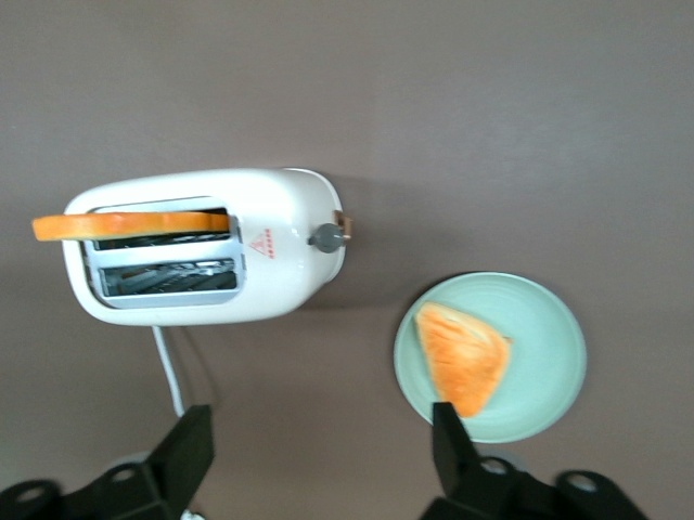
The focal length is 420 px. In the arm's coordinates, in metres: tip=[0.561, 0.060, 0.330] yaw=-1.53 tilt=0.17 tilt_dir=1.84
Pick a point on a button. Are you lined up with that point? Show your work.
Button: at (324, 237)
Spot straight below the gripper: (393, 258)
Offset right in the image ≈ -0.045 m
Offset up in the image ≈ 0.041 m
Image right, in the arm's axes = (cos(yaw), sin(yaw)) = (cos(-1.53), sin(-1.53)) = (0.041, -0.999)
Image up, in the arm's axes = (-sin(yaw), cos(yaw)) = (0.999, 0.041)
Move = offset right × image right + offset up × image up = -0.045 × (0.041, -0.999) + 0.041 × (0.999, 0.041) = (0.039, 0.047) m
Goal = tip + move = (0.561, 0.060) + (0.039, 0.047) = (0.600, 0.107) m
Length of the move = √(0.039² + 0.047²) = 0.061 m
Lined up (within 0.02 m)? 0.061 ≥ 0.02, so no
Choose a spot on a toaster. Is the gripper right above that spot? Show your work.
Toaster: at (282, 282)
Spot straight below the gripper: (393, 258)
Offset right in the image ≈ -0.078 m
Offset up in the image ≈ 0.007 m, after correcting for the viewing angle (in raw pixels, the point is below the landing spot)
Image right, in the arm's axes = (cos(yaw), sin(yaw)) = (cos(-1.53), sin(-1.53)) = (0.041, -0.999)
Image up, in the arm's axes = (-sin(yaw), cos(yaw)) = (0.999, 0.041)
Move = offset right × image right + offset up × image up = -0.078 × (0.041, -0.999) + 0.007 × (0.999, 0.041) = (0.004, 0.078) m
Goal = tip + move = (0.561, 0.060) + (0.004, 0.078) = (0.565, 0.138) m
Length of the move = √(0.004² + 0.078²) = 0.078 m
Lined up (within 0.02 m)? 0.078 ≥ 0.02, so no
